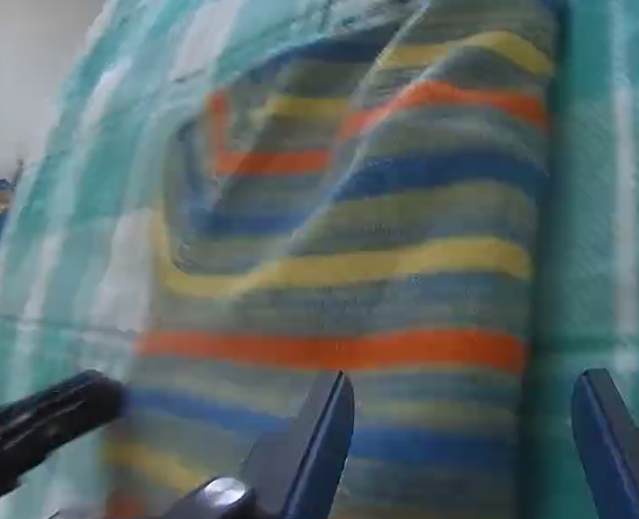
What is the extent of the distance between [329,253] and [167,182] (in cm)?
15.2

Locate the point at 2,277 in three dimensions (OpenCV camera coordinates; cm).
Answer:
(-33.7, 2.1, 51.6)

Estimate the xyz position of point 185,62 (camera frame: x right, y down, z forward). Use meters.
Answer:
(-0.101, -0.137, 0.374)

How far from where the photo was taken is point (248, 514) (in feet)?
0.253

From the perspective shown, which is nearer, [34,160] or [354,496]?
[354,496]

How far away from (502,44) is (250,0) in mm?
239

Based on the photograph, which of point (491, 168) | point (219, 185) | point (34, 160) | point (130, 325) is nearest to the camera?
point (491, 168)

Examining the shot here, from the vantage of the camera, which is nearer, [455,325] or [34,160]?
[455,325]

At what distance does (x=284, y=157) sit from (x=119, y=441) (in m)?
0.139

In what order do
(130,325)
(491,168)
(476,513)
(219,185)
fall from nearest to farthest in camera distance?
(476,513), (491,168), (219,185), (130,325)

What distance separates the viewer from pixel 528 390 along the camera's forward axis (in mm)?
130

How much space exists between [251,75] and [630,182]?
191mm

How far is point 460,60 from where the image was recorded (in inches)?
6.28

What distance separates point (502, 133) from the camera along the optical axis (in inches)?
5.75

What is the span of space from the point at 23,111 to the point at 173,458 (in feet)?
6.241

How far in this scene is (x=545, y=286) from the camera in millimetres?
137

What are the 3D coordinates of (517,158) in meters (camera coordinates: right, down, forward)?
(0.053, -0.028, 0.143)

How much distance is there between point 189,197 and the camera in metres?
0.257

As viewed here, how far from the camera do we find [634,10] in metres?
0.147

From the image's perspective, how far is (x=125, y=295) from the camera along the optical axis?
0.308m

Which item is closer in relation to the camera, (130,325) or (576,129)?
(576,129)

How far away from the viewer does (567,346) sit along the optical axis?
12.7cm

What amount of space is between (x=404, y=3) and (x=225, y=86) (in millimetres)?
108
